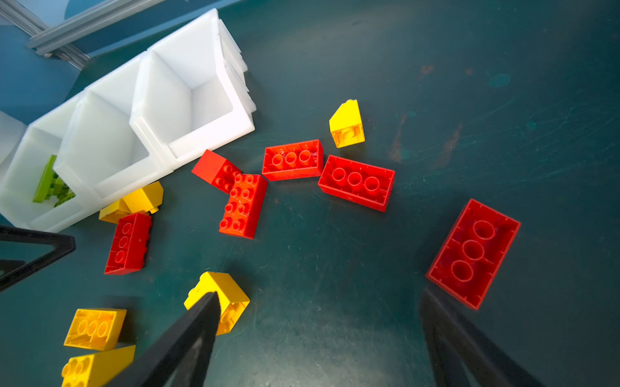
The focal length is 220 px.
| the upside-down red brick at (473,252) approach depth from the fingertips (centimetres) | 5 |
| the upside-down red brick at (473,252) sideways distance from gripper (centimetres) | right by 12 |
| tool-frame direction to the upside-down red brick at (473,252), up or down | down |
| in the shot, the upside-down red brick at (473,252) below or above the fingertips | above |
